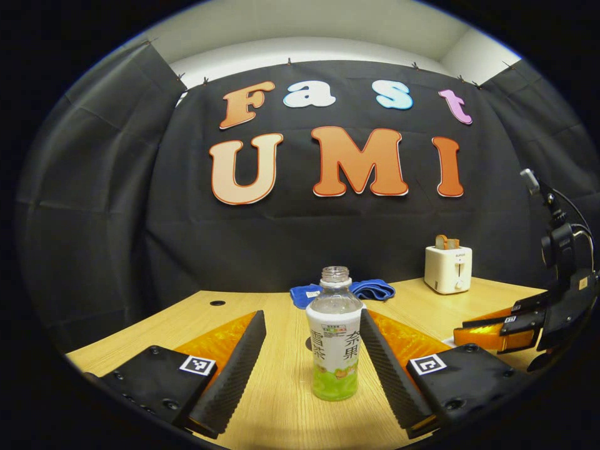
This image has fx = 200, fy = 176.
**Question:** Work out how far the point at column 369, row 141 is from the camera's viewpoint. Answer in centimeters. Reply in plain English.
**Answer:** The point at column 369, row 141 is at a depth of 66.0 centimeters.

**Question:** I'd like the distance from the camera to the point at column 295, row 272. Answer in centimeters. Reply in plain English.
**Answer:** From the lens, the point at column 295, row 272 is about 68.5 centimeters away.

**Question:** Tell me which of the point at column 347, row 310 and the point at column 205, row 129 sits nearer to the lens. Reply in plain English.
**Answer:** The nearer to the camera, of the point at column 347, row 310 and the point at column 205, row 129, is the point at column 347, row 310.

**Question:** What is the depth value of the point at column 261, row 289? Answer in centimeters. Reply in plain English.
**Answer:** Measured from the camera, the point at column 261, row 289 is 69.3 centimeters away.

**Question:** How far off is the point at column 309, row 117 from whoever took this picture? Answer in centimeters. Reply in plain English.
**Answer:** Along the camera's viewing axis, the point at column 309, row 117 is 69.2 centimeters out.

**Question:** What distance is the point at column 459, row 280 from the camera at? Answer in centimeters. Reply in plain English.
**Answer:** From the viewpoint of this photo, the point at column 459, row 280 is 44.5 centimeters away.

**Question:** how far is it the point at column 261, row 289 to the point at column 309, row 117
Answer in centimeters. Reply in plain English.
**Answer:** In the real scene, the point at column 261, row 289 and the point at column 309, row 117 are separated by 77.9 centimeters, point to point.

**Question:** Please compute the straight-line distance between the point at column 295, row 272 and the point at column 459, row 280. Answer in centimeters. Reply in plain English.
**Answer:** The point at column 295, row 272 and the point at column 459, row 280 are 55.5 centimeters apart.

